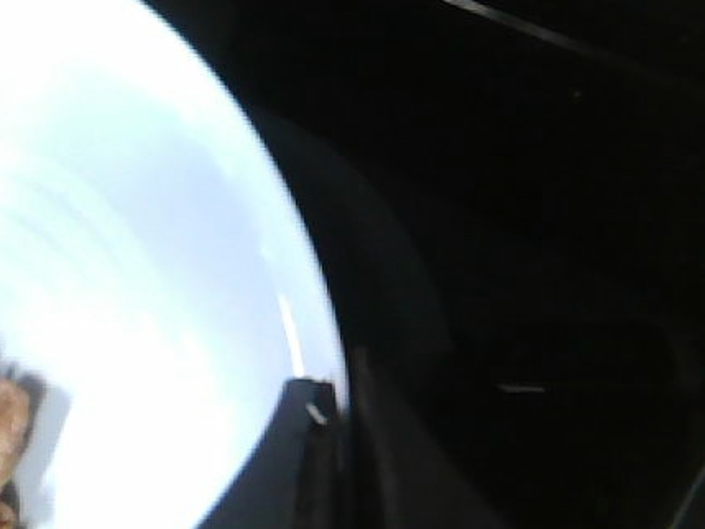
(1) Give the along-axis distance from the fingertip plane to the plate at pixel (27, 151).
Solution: That'd be 4.7 cm.
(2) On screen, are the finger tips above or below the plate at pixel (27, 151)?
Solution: The finger tips appear below the plate at pixel (27, 151) in the picture.
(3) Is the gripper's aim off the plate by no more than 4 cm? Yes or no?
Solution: no
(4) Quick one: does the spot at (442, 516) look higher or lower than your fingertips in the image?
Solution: In the image, the spot at (442, 516) appears lower than the fingertips.
